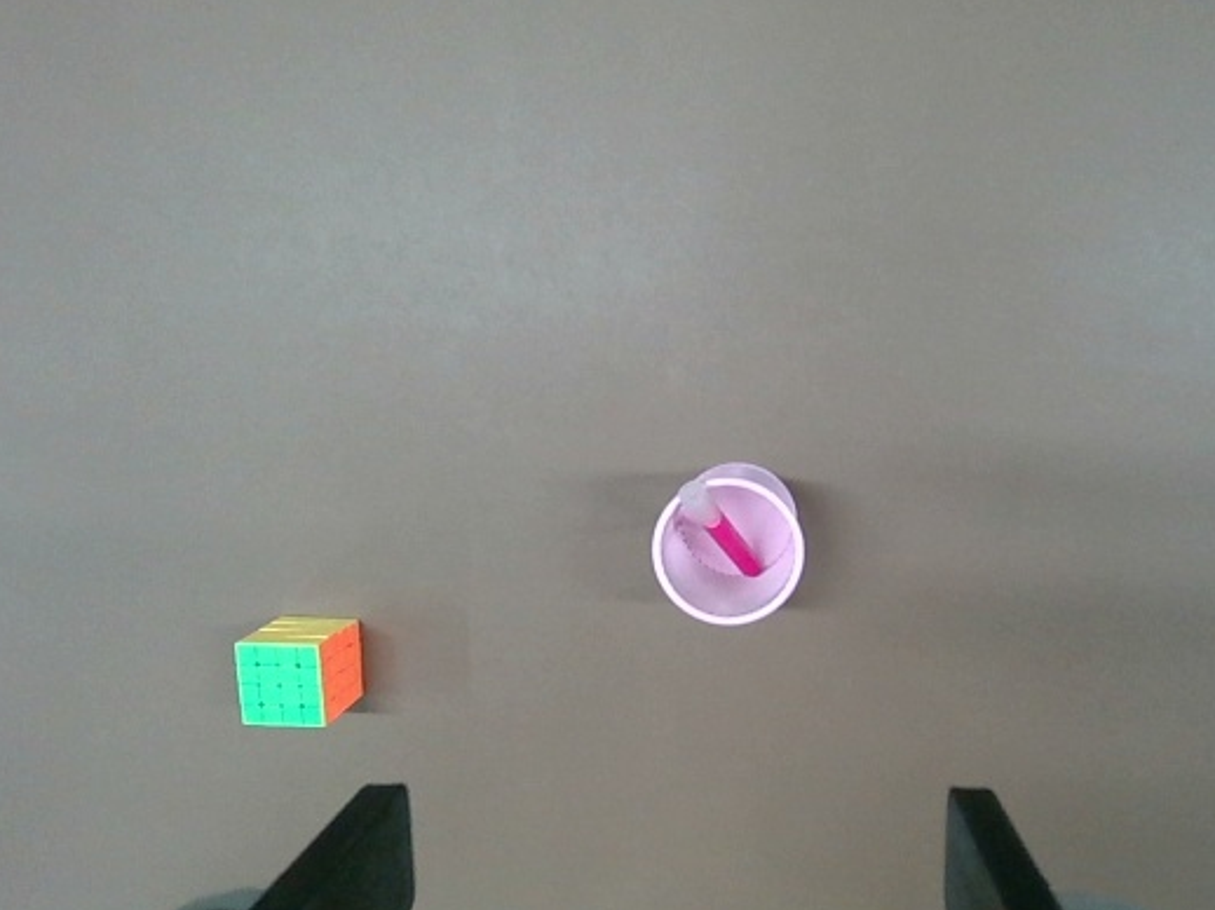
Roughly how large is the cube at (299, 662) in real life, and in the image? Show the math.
True size ≈ 7.6 cm
Endpoints: (299, 618), (299, 725)
Size in pixels = 725 - 618 = 107 px
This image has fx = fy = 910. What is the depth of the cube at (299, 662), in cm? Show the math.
Depth = focal length · true size / size in pixels = 910 · 7.6 / 107 = 64.6 cm
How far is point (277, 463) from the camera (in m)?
0.650
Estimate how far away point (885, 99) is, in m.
0.586
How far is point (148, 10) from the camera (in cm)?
60.6
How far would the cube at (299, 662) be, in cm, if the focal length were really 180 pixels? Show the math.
Depth = focal length · true size / size in pixels = 180 · 7.6 / 107 = 12.8 cm
